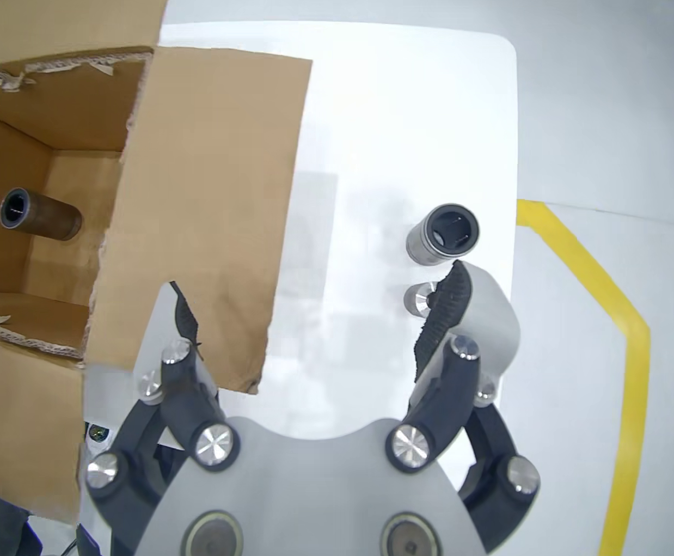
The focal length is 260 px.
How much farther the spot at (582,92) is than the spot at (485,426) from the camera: 0.88 meters.
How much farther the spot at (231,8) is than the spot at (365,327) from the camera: 0.75 meters.
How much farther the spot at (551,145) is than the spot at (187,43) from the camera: 0.58 meters.
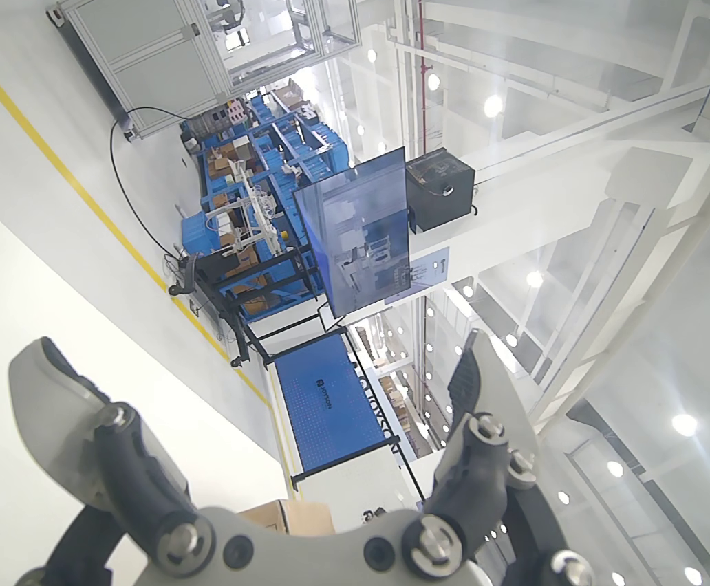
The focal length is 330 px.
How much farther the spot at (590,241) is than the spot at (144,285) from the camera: 2.51 meters.
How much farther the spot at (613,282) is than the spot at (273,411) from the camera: 0.73 meters.
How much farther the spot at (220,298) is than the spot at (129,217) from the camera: 0.71 meters.
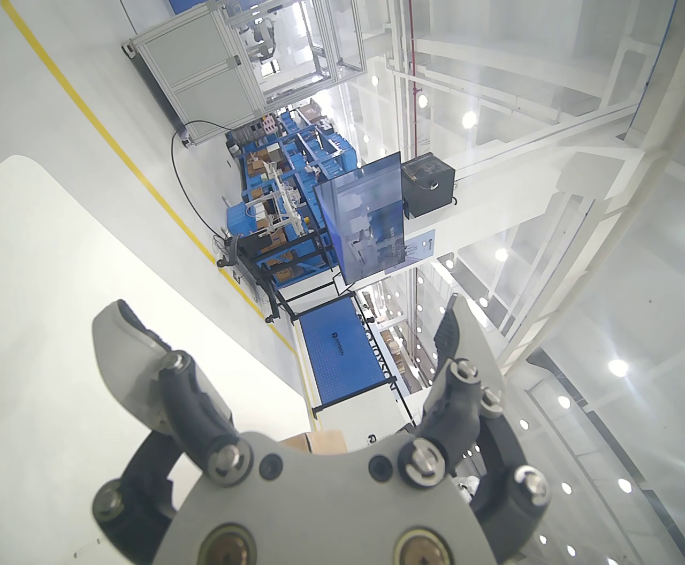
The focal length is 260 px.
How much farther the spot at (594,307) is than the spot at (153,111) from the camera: 1.82 meters.
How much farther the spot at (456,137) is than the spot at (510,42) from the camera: 1.06 meters.
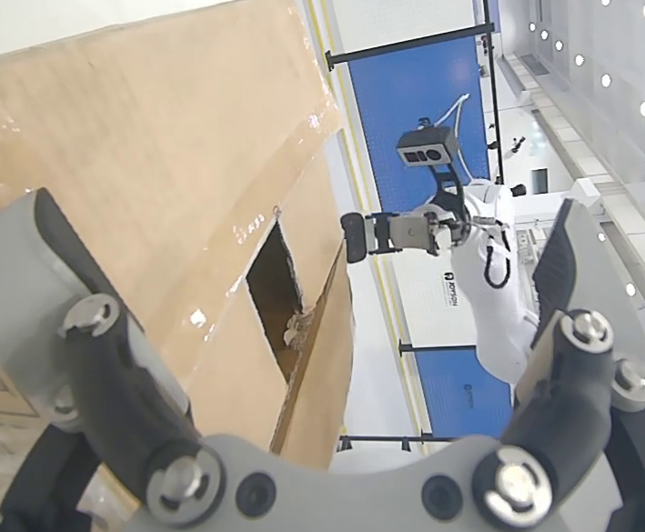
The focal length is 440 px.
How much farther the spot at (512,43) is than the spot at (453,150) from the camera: 5.87 meters.
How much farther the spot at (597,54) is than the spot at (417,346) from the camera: 1.55 meters.
